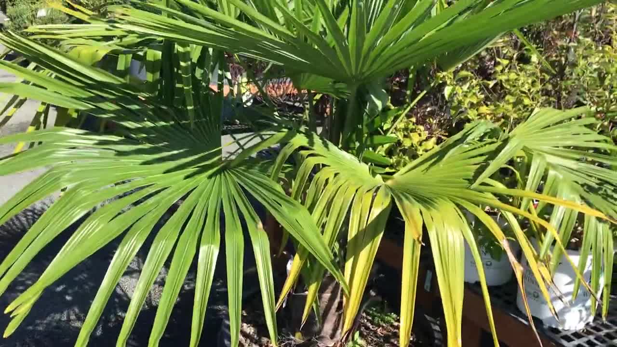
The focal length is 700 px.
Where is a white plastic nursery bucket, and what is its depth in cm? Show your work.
Position in the image: (566, 289)
Opposite edges: (516, 300), (601, 291)
Apparent size = sqrt((601 - 516)^2 + (300 - 291)^2) = 85 px
Real size ≈ 25.0 cm
Distance from the camera = focal length * real size / apparent size = 700 * 25.0 / 85 = 205.9 cm
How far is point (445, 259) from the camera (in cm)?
155.7
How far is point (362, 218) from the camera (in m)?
1.637
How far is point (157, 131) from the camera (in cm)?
206.1
